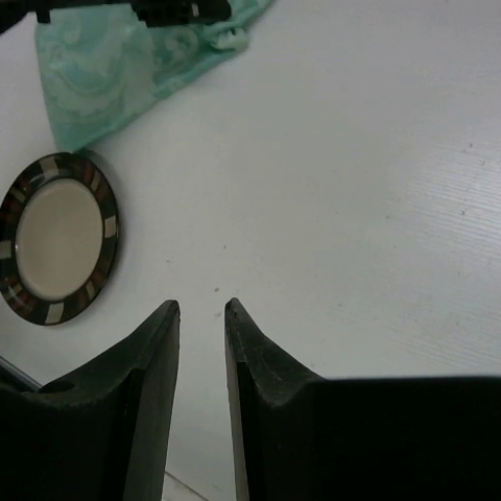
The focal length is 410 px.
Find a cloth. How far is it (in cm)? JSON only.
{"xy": [108, 67], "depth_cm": 51.3}
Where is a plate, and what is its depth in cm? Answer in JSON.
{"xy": [57, 221], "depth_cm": 54.5}
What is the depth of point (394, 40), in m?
0.379
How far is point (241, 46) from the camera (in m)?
0.450
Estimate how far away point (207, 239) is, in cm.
45.2
